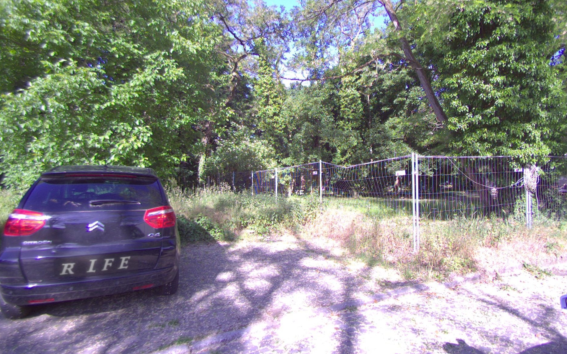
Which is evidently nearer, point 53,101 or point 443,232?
point 443,232

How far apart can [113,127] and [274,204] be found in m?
5.82

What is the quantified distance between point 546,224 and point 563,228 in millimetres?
302

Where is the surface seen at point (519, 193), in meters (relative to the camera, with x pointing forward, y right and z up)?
(7.86, 6.25, -0.43)

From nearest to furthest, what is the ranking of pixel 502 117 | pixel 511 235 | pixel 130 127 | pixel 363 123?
pixel 511 235 → pixel 502 117 → pixel 130 127 → pixel 363 123

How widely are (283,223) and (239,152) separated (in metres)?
13.7

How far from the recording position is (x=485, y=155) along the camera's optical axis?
697 centimetres

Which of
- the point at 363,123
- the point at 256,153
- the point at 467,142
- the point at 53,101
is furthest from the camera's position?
the point at 363,123

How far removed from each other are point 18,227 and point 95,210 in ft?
2.04

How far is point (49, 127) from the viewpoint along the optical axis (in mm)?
8809

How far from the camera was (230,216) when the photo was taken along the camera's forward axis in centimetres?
785

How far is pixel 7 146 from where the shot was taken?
1080 cm

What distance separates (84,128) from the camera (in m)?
9.64

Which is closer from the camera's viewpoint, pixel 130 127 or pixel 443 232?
pixel 443 232

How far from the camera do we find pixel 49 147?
8992 millimetres

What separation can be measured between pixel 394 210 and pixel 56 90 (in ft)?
39.2

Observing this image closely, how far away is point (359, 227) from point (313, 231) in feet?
6.26

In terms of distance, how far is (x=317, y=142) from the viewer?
1114 inches

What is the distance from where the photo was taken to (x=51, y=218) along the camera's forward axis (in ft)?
9.77

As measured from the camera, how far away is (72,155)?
10.7 meters

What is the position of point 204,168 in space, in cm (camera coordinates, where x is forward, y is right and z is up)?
(2316, -614, 61)

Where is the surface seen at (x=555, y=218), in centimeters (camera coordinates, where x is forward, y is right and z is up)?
(746, 687, -100)
